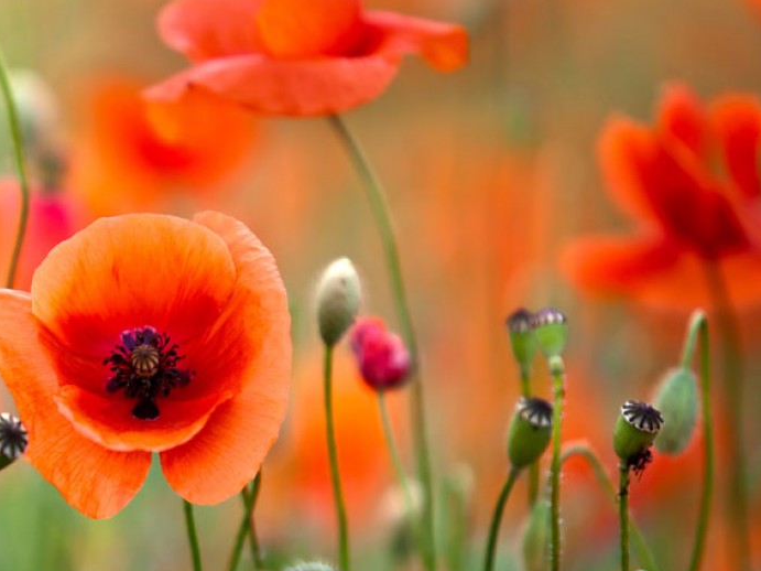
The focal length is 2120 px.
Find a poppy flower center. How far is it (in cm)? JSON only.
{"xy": [145, 369], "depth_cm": 43.4}
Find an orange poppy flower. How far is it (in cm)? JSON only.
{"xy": [147, 357], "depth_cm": 43.4}
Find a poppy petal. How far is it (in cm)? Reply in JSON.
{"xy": [44, 422], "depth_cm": 41.2}
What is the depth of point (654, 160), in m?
0.553
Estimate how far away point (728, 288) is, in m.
0.587
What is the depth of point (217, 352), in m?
0.431
